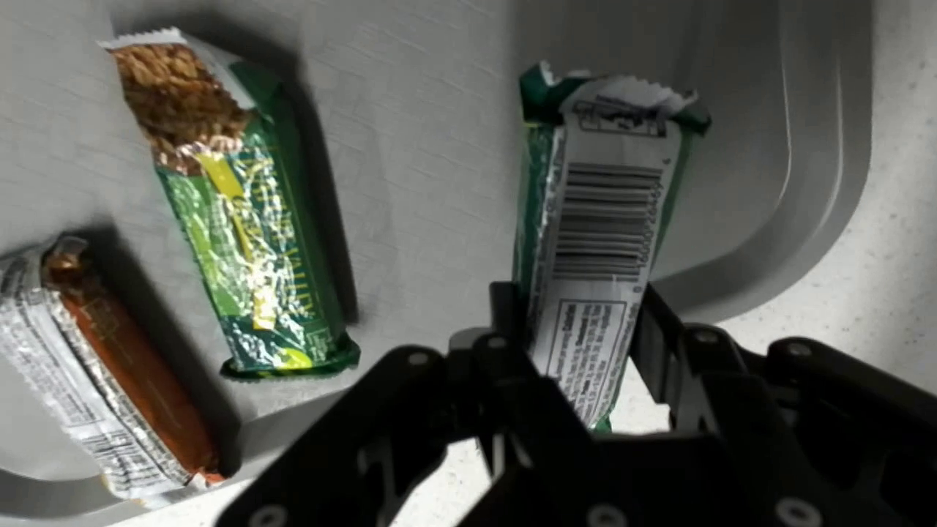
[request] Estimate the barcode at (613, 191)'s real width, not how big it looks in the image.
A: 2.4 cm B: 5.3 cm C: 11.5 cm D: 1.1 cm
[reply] A: 2.4 cm
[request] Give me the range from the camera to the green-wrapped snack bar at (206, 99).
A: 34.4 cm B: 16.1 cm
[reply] B: 16.1 cm
